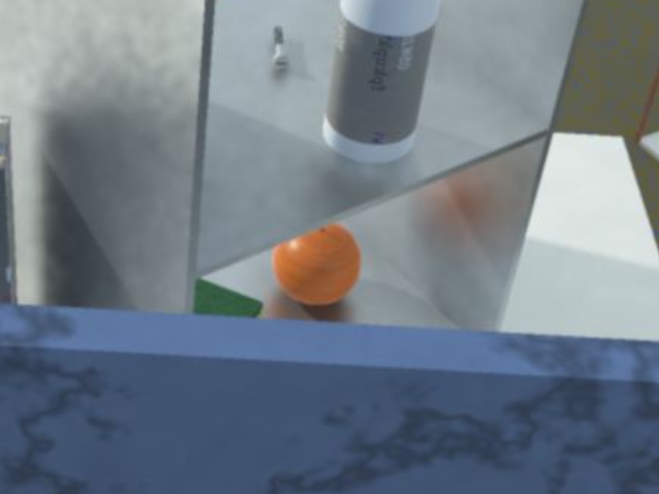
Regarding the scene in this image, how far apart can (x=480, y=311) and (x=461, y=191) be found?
3.90 inches

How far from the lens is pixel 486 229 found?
1.095 meters

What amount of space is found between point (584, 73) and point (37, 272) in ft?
5.939

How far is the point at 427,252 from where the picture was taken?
1166 millimetres

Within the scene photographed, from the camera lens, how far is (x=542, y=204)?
4.295 feet

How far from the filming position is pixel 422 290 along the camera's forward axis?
119.0 cm

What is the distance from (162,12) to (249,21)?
30.2 cm

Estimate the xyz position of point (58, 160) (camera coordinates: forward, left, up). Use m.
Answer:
(0.949, 0.179, 0.058)

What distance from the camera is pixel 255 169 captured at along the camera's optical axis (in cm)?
93.3

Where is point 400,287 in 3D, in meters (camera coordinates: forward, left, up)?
(1.195, -0.058, -0.033)

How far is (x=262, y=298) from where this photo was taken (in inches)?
45.95

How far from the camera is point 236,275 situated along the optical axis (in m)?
1.183

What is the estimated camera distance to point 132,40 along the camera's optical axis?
2.638 ft

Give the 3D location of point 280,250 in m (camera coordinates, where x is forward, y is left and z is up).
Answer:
(1.140, 0.038, -0.003)

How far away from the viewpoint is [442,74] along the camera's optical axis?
1.038m

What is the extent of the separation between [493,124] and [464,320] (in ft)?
0.698
